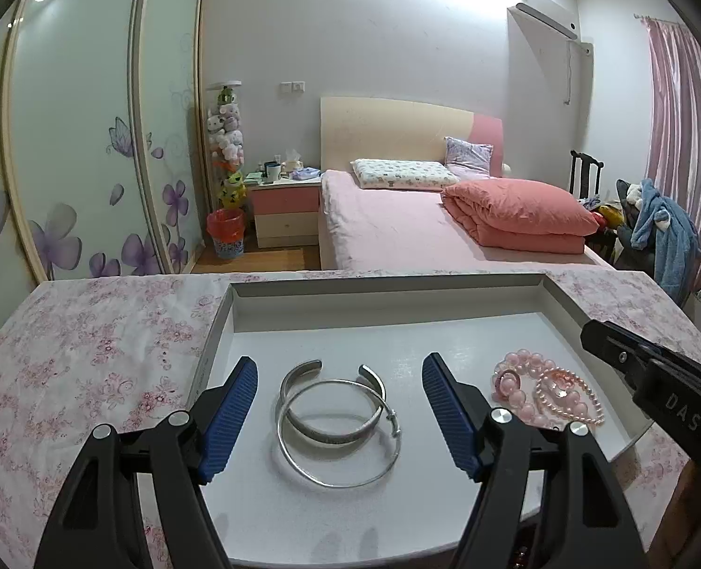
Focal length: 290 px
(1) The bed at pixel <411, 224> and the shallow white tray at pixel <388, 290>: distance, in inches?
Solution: 42.1 in
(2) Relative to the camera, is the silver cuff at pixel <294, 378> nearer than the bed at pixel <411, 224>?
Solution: Yes
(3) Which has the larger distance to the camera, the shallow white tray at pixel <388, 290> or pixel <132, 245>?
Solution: Pixel <132, 245>
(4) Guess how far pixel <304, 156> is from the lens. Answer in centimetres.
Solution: 195.8 cm
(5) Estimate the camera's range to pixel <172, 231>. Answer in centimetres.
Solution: 143.1 cm
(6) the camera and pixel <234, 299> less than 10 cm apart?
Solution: No
